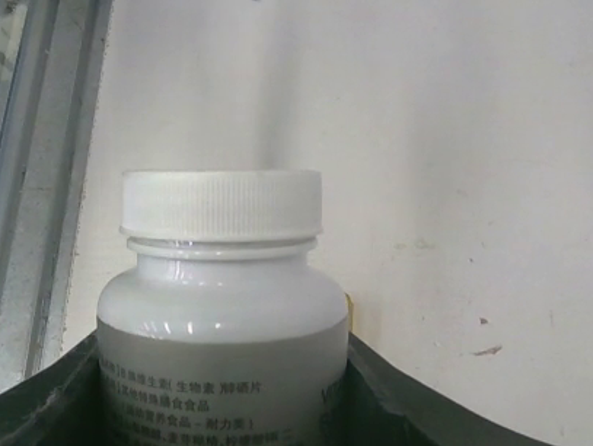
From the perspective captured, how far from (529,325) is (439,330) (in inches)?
1.90

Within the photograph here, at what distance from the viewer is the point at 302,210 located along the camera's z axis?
3.97 inches

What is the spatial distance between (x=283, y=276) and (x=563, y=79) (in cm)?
34.7

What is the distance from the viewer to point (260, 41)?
38.8 centimetres

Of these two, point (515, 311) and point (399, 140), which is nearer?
point (515, 311)

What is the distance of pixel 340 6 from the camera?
0.403 m

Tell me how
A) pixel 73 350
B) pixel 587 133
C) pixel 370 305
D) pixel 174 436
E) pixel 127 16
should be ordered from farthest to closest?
pixel 127 16 > pixel 587 133 > pixel 370 305 > pixel 73 350 > pixel 174 436

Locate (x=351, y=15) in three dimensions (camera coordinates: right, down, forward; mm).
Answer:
(36, -139, 401)

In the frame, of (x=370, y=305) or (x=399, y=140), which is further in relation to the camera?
(x=399, y=140)

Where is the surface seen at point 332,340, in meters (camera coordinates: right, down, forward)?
(0.006, 0.021, 0.102)

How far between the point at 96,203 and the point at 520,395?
258 millimetres

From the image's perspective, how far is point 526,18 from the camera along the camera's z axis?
1.329 feet

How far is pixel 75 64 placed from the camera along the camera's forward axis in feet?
1.239

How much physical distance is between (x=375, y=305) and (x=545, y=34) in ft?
0.728

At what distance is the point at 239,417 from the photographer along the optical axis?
0.092 metres

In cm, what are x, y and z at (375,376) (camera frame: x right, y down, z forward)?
(1.4, 2.9, 10.5)

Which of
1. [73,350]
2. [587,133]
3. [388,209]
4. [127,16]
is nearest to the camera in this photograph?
[73,350]

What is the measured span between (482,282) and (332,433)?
0.784 feet

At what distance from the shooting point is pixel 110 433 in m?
0.103

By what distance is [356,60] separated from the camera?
38.5 centimetres

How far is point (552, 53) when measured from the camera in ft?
1.291

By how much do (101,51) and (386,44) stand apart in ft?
0.627

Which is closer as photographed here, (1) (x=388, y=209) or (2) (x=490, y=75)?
(1) (x=388, y=209)
